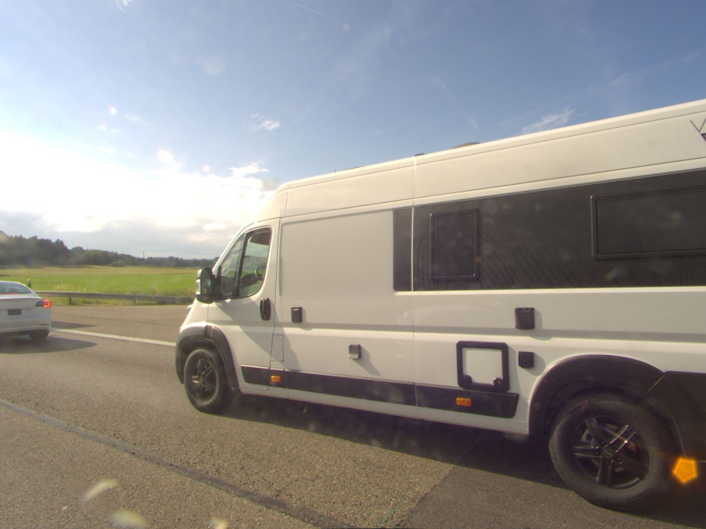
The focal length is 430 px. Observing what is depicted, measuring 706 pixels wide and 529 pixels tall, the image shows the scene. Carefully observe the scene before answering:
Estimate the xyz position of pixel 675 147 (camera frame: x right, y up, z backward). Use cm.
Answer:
(197, 68, -256)

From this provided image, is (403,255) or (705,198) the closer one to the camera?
(705,198)

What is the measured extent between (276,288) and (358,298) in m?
0.97

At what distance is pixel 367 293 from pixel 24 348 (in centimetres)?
951

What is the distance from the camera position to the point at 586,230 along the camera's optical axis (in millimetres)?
2745

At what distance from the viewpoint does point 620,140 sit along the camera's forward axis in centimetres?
272

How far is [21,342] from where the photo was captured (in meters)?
10.5

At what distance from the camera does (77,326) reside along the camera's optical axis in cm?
1353

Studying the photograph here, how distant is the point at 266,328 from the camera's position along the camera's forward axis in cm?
438

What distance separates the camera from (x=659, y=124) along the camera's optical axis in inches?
103

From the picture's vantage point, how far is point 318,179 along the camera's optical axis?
4194 millimetres

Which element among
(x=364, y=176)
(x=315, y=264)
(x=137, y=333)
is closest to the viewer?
(x=364, y=176)

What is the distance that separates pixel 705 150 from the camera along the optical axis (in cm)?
245

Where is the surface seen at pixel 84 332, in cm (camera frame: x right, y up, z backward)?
(-737, -180, -1228)

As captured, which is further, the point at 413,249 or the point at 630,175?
the point at 413,249

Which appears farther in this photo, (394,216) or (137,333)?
(137,333)

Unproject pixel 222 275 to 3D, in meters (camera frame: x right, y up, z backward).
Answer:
(-1.47, -0.12, -4.96)

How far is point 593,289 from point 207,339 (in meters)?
3.89

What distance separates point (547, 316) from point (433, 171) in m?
1.40

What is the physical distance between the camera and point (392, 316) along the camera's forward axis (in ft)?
11.5

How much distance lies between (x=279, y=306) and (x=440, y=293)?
169 centimetres

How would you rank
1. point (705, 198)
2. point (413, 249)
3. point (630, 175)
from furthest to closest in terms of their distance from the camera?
point (413, 249), point (630, 175), point (705, 198)

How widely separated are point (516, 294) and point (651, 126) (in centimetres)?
131
